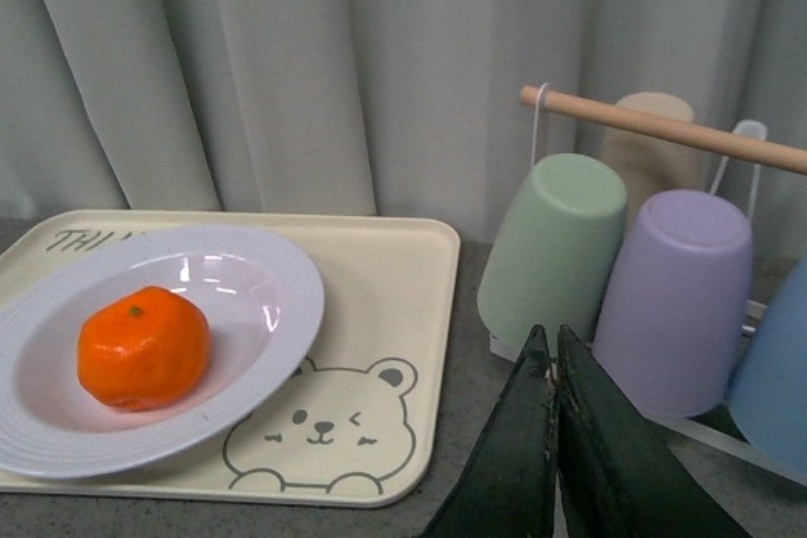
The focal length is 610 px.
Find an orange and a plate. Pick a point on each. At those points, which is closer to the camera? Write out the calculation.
Orange: pixel (141, 354), depth: about 36.0 cm
Plate: pixel (258, 288), depth: about 47.4 cm
Depths: 36.0 < 47.4
Closer: orange
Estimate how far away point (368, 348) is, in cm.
43.6
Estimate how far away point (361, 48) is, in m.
0.485
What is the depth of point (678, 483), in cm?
6.7
